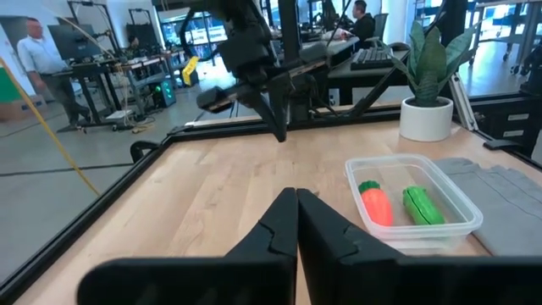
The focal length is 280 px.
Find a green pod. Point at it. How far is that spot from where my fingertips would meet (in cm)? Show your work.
Where the fingertips would meet: pixel (298, 203), depth ≈ 11.0 cm
Green pod: pixel (424, 213), depth ≈ 33.0 cm
Forward = object depth - fingertip depth = 33.0 - 11.0 = 22.0 cm
Right of the fingertips ≈ 17.3 cm
Down from the fingertips ≈ 5.1 cm
Total distance = √(forward² + right² + down²) = √(22.0² + 17.3² + 5.1²) = 28.4 cm
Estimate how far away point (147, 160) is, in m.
0.645
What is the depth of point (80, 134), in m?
4.130
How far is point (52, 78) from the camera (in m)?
3.646
